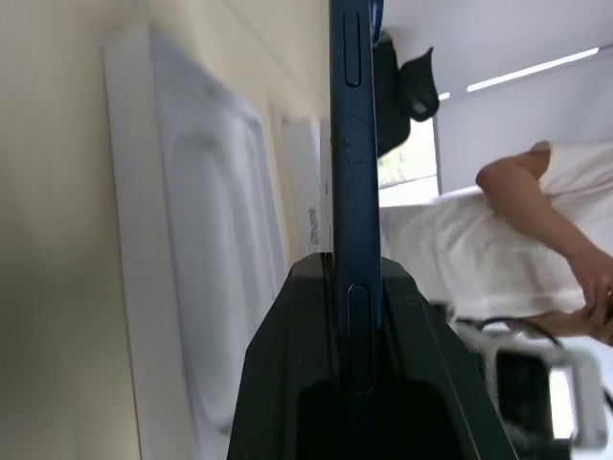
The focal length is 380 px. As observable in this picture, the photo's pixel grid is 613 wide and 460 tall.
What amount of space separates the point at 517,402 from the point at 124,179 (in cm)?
21.2

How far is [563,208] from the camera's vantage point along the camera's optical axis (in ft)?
2.636

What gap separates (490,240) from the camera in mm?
822

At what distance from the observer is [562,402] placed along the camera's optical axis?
0.174 metres

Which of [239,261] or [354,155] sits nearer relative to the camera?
[354,155]

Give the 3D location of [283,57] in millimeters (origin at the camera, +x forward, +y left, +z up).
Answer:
(384, 25, 177)

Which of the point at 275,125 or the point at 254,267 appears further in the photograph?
the point at 275,125

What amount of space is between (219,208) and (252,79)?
0.448 feet

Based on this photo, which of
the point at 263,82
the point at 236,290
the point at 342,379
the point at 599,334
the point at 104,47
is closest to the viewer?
the point at 342,379

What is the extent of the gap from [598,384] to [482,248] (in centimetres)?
69.5

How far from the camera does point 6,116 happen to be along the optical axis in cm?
10.0

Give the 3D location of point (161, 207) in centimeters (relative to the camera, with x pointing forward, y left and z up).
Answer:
(14.9, 5.7, 0.9)

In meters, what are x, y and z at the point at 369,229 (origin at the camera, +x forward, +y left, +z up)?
(0.068, -0.011, 0.000)

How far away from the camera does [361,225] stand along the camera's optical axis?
0.068m

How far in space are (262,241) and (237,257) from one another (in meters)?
0.036

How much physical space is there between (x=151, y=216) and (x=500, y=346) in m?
0.192

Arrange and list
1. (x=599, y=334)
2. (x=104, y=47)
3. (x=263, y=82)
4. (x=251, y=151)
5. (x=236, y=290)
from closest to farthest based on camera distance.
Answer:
1. (x=104, y=47)
2. (x=236, y=290)
3. (x=251, y=151)
4. (x=263, y=82)
5. (x=599, y=334)

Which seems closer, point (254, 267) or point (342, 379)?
point (342, 379)

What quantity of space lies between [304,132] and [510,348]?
0.219 meters

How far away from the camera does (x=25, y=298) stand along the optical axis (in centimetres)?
9.5

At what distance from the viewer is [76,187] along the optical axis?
11.7cm

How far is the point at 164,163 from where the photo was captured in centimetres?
15.7

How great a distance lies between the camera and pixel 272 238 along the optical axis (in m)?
0.246
